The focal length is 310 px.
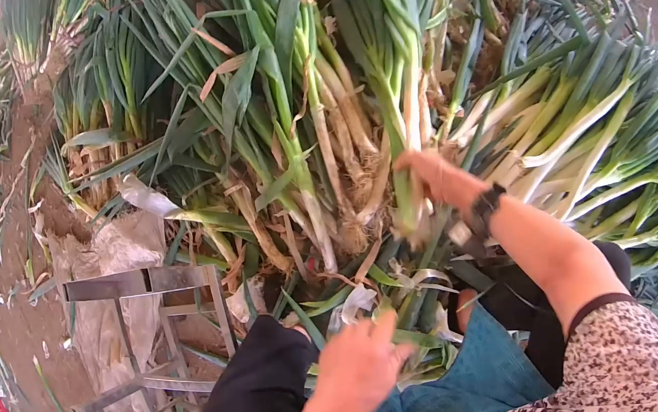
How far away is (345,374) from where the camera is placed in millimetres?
271

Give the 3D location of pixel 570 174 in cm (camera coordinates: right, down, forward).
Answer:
(54.8, -5.8, 54.3)

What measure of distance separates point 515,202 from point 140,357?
0.95 m

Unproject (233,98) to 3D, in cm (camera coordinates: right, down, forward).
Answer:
(-17.9, -19.5, 52.9)

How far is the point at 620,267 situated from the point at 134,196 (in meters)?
1.01

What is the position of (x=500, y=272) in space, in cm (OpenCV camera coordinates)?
(38.6, 16.0, 61.4)

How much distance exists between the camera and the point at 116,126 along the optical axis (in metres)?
0.69

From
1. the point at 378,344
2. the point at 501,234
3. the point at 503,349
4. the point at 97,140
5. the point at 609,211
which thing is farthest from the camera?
the point at 97,140

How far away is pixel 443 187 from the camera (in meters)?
0.42

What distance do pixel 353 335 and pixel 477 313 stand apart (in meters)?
0.34

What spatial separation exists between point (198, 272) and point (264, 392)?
0.28 metres

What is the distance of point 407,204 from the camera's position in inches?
18.29

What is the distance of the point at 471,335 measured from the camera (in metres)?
0.52

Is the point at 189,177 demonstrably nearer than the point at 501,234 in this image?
No

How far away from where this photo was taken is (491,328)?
1.498ft

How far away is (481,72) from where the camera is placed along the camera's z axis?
2.483 ft

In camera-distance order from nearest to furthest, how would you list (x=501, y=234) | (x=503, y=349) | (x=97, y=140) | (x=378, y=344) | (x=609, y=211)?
1. (x=378, y=344)
2. (x=501, y=234)
3. (x=503, y=349)
4. (x=609, y=211)
5. (x=97, y=140)

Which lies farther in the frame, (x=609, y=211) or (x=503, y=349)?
(x=609, y=211)

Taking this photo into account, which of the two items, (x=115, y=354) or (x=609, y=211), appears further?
(x=115, y=354)

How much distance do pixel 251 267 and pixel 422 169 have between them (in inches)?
18.79

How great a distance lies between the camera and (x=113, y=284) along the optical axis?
2.004ft

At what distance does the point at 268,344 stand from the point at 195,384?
224 millimetres

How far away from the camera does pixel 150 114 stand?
0.79m
